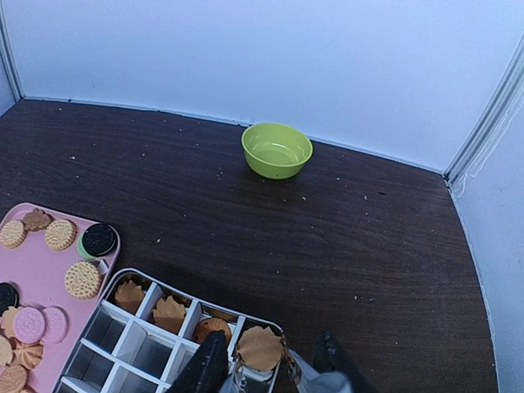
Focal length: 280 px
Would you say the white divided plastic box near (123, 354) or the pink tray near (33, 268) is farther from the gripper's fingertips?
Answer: The pink tray.
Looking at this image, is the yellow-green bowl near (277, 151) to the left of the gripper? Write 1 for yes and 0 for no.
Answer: 0
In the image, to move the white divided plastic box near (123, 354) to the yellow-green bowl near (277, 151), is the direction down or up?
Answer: Up.
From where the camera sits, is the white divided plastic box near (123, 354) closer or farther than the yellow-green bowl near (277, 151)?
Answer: Closer.
